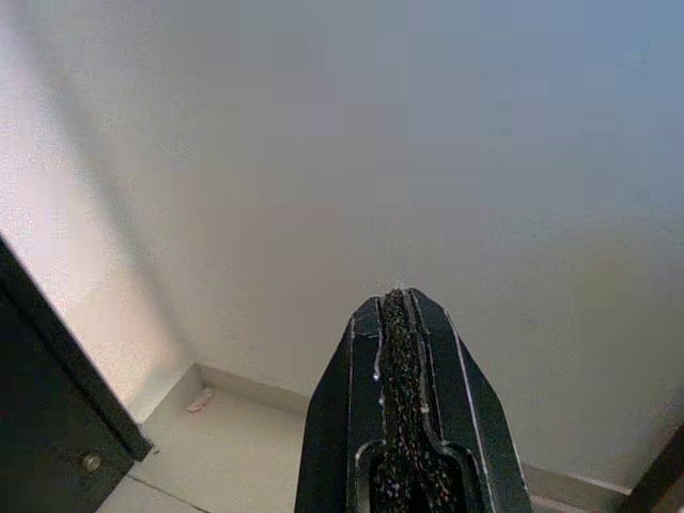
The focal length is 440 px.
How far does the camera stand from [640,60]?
35.5 centimetres

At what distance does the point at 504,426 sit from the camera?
6.7 centimetres

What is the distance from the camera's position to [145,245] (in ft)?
2.572

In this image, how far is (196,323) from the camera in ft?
2.817

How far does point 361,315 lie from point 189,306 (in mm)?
803

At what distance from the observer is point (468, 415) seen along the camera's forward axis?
67mm

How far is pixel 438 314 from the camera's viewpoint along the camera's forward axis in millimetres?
88

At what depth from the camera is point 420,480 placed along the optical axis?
6.3 centimetres

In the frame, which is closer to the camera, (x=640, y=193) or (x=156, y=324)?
(x=640, y=193)

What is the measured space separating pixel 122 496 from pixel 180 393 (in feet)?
0.680

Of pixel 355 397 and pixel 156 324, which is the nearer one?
pixel 355 397

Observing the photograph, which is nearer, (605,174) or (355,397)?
(355,397)

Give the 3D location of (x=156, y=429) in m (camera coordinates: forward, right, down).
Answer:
(0.912, -0.399, 0.353)

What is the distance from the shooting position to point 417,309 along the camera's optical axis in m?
0.091

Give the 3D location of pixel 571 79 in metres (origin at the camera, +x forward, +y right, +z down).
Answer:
(0.381, 0.194, -0.157)

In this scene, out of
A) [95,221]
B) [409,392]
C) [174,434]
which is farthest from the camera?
[174,434]

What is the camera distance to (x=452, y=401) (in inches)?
2.73

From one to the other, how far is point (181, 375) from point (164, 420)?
3.76 inches

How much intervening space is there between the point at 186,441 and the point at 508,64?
888mm

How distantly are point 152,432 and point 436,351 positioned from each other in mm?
990

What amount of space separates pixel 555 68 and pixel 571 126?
0.055 metres

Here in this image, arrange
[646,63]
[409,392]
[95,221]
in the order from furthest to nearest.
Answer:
1. [95,221]
2. [646,63]
3. [409,392]

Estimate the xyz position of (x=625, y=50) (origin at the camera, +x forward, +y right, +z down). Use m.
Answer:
(0.355, 0.225, -0.169)
